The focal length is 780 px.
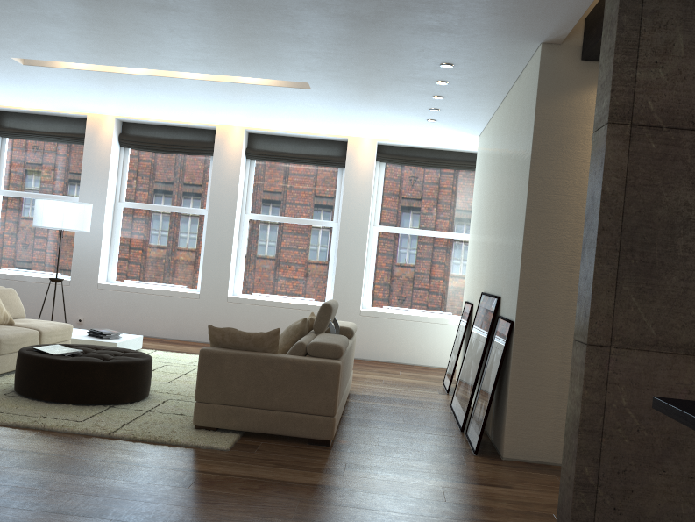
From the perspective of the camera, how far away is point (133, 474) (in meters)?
4.33

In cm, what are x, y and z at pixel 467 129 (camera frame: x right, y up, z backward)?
(142, 155, -915)

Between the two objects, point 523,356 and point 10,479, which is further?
point 523,356

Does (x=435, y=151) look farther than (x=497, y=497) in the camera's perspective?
Yes

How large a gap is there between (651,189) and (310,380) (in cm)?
276

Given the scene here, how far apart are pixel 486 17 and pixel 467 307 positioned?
4186 millimetres

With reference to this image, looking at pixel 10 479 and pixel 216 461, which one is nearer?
pixel 10 479

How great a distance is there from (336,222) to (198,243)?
6.57ft

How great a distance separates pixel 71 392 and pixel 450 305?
6.18 meters

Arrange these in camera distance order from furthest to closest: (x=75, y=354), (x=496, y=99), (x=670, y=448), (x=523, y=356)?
(x=496, y=99) > (x=75, y=354) > (x=523, y=356) > (x=670, y=448)

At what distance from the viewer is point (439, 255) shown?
35.8 ft

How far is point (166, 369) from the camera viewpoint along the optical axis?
7.93 meters

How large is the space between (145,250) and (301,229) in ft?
7.45

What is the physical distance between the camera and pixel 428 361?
34.7 feet

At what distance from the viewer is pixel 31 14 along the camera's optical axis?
6118 mm

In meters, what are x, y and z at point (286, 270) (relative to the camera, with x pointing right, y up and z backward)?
(-0.87, -0.14, -11.03)

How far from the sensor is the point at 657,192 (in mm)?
3508

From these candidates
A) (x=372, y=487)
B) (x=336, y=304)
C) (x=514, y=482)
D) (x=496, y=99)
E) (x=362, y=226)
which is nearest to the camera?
(x=372, y=487)

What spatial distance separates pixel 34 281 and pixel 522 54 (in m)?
7.80

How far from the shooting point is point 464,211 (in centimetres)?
1093

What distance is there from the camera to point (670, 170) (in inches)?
138

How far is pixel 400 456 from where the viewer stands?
5.35 metres

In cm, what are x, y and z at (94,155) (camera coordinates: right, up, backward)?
(-355, 147, -1086)
